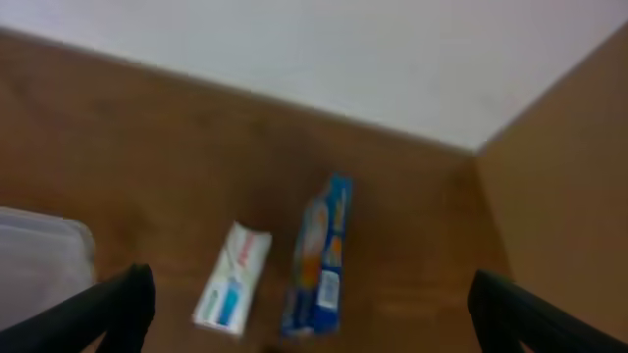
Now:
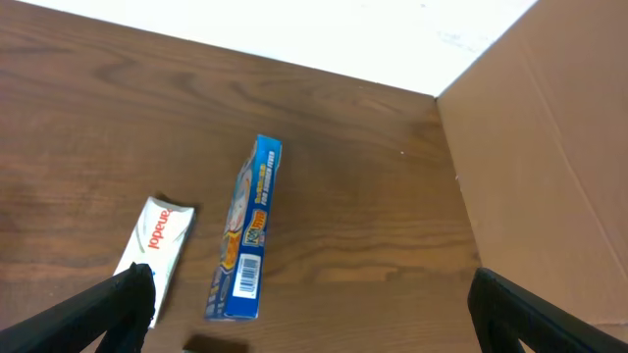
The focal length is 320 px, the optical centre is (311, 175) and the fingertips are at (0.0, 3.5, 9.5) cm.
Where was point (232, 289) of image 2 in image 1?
[316, 302]
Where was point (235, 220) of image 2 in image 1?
[311, 245]
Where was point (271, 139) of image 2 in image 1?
[343, 178]
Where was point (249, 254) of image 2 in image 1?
[330, 272]
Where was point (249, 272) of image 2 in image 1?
[331, 288]
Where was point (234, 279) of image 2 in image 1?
[317, 294]
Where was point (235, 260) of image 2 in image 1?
[316, 277]
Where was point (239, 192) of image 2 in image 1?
[311, 223]
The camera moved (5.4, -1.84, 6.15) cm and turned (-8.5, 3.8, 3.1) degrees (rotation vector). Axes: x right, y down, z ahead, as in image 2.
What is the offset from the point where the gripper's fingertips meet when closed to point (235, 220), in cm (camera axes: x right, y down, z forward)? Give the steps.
In image 1: (311, 245)
Lens distortion: small
Without the rotation = (311, 245) rotated by (8.5, -3.8, -3.1) degrees = (292, 197)
Parallax in x = 292 - 235 = 57 px
Pixels from centre = 292 - 311 = -19 px
Depth = (focal length * move right - pixels from centre * move ahead) / parallax = (320 * 5.4 - (-19) * 6.15) / 57 = (1728 - (-116.85)) / 57 = 1844.85 / 57 = 32.4 cm
Right of the camera = (x - centre x) * depth / focal length = (235 - 311) * 32.4 / 320 = -7.7 cm
Down from the camera = (y - centre y) * depth / focal length = (220 - 175) * 32.4 / 320 = 4.6 cm
From the fingertips = (right, down, depth) - fingertips = (-7.7, 4.6, 32.4) - (0.0, 3.5, 9.5) = (-7.7, 1.1, 22.9) cm
Would the fingertips close on that exact spot? no
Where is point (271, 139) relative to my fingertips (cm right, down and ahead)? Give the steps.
In image 1: (343, 178)
Lens distortion: small
Without the rotation = (343, 178) rotated by (8.5, -3.8, -3.1) degrees = (321, 129)
Parallax in x = 321 - 271 = 50 px
Pixels from centre = 321 - 311 = 10 px
Depth = (focal length * move right - pixels from centre * move ahead) / parallax = (320 * 5.4 - 10 * 6.15) / 50 = (1728 - 61.5) / 50 = 1666.5 / 50 = 33.3 cm
Right of the camera = (x - centre x) * depth / focal length = (271 - 311) * 33.3 / 320 = -4.2 cm
Down from the camera = (y - centre y) * depth / focal length = (139 - 175) * 33.3 / 320 = -3.7 cm
From the fingertips = (right, down, depth) - fingertips = (-4.2, -3.7, 33.3) - (0.0, 3.5, 9.5) = (-4.2, -7.2, 23.8) cm
Would the fingertips close on that exact spot? no
